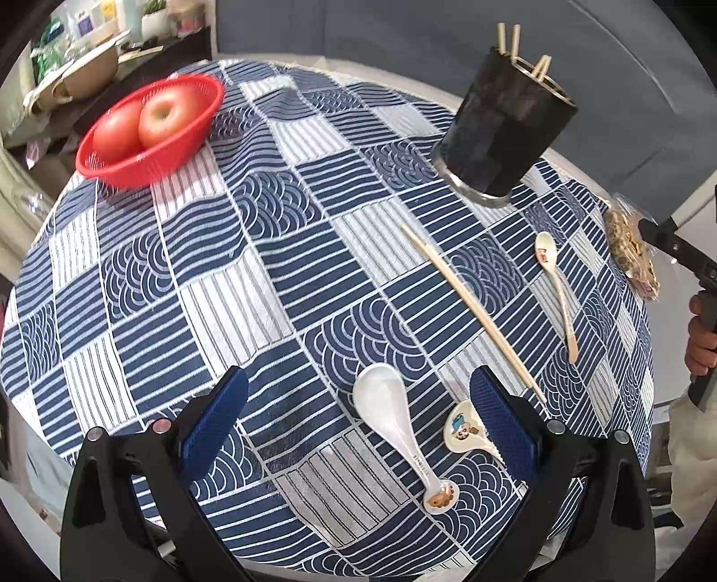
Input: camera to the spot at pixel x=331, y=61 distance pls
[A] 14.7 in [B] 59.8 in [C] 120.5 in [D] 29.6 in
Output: [A] 14.7 in
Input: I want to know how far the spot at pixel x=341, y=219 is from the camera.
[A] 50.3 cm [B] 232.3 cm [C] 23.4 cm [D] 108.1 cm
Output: [C] 23.4 cm
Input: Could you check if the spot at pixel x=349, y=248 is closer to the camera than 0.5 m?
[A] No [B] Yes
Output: [B] Yes
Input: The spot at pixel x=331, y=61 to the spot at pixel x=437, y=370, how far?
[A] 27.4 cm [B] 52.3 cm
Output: [B] 52.3 cm
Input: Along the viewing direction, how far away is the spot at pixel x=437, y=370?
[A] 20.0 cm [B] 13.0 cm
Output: [A] 20.0 cm
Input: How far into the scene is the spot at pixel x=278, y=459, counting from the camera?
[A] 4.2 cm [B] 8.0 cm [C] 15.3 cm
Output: [C] 15.3 cm
